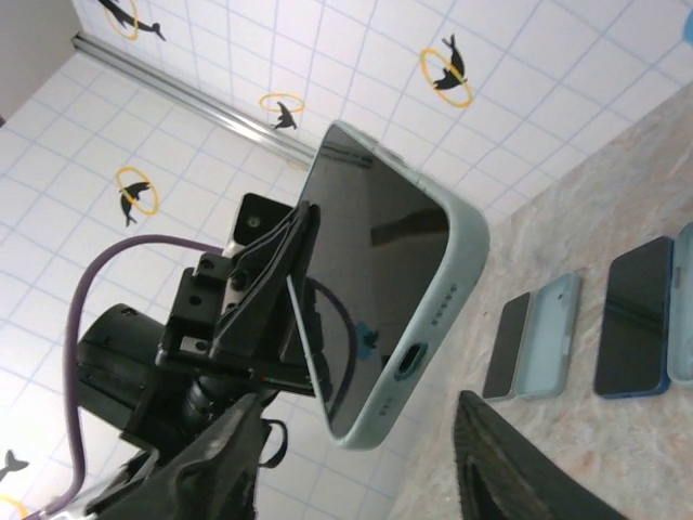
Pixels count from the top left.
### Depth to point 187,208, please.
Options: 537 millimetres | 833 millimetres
833 millimetres

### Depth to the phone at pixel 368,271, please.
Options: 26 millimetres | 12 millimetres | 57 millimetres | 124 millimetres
124 millimetres

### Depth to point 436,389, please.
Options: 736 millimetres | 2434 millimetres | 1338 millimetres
736 millimetres

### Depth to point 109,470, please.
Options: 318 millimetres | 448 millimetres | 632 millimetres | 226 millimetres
632 millimetres

